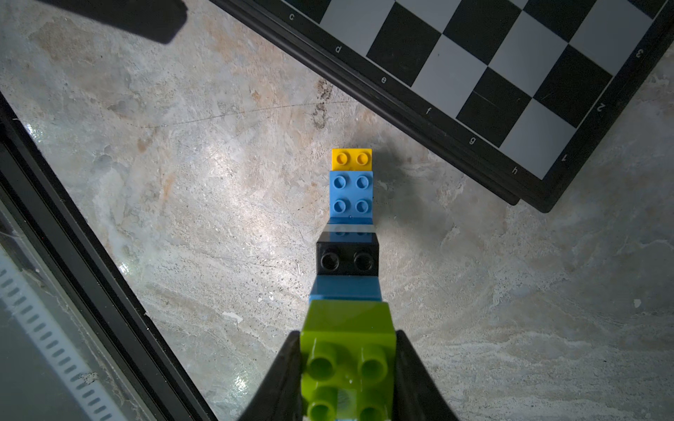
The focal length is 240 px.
ok so the lime-green brick located at (348, 320) and the point at (550, 145), which one is further away from the camera in this shot
A. the point at (550, 145)
B. the lime-green brick located at (348, 320)
A. the point at (550, 145)
Estimate the camera's range to the giraffe located at (351, 195).
A. 16.1 centimeters
B. 8.7 centimeters
C. 4.6 centimeters
A. 16.1 centimeters
Looking at this photo, would you say the point at (255, 34) is nearer to the camera than the black frame rail located at (73, 233)?
A. Yes
B. No
A. Yes
What's the camera depth reading for the point at (307, 105)?
A. 62.0 centimeters
B. 21.5 centimeters
C. 36.5 centimeters
B. 21.5 centimeters
Work out which of the point at (377, 249) and the point at (478, 160) is closer to the camera.
A. the point at (478, 160)
B. the point at (377, 249)
B. the point at (377, 249)
Is the camera more than 9.6 centimeters away from the point at (612, 133)?
A. Yes
B. No
A. Yes
Where along the depth axis is the point at (293, 337), counting from the camera?
A. 5.1 centimeters
B. 8.3 centimeters
B. 8.3 centimeters
So how far is the black frame rail located at (73, 233) from the lime-green brick located at (348, 320)?
A. 18.2 centimeters
B. 106.5 centimeters
C. 32.9 centimeters
D. 59.2 centimeters
C. 32.9 centimeters
